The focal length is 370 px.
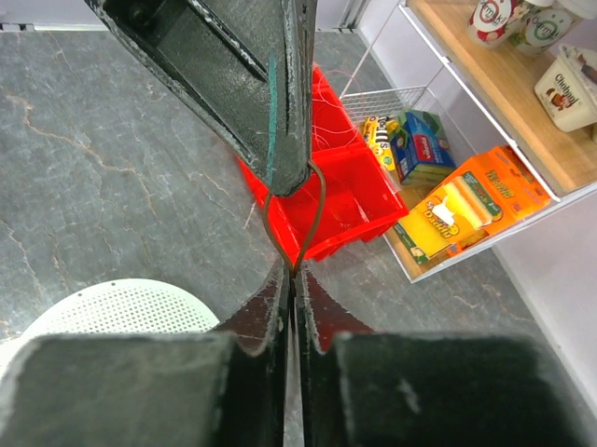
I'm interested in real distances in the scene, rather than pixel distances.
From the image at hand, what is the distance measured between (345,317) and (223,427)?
6.1 centimetres

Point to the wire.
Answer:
(315,209)

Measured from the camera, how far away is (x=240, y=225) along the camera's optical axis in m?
0.51

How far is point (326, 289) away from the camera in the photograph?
0.50m

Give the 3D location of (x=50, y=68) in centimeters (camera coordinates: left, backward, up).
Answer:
(36.1, -52.9, 22.9)

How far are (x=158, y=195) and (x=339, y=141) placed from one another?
277 millimetres

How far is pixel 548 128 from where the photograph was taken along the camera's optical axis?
38.7 cm

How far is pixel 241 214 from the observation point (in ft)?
1.69

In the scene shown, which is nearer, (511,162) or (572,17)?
(572,17)

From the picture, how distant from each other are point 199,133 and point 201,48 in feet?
1.51

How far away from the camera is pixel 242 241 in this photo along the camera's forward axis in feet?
1.63

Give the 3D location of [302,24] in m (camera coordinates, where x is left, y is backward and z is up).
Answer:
(-0.002, -0.113, 0.062)

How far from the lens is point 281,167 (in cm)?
11.5

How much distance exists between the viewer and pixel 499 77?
1.334 feet

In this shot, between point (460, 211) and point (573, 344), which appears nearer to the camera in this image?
point (460, 211)

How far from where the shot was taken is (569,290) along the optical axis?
57.0cm

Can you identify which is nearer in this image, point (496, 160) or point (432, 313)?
point (496, 160)

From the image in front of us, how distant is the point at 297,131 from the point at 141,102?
0.52 m
